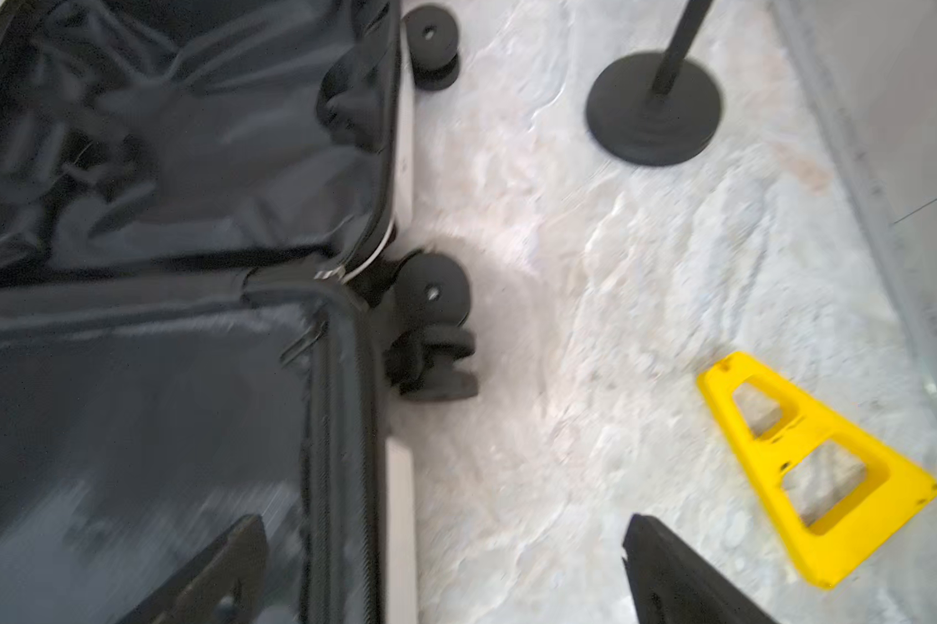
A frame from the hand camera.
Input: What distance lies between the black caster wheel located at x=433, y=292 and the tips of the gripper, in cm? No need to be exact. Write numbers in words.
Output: twenty centimetres
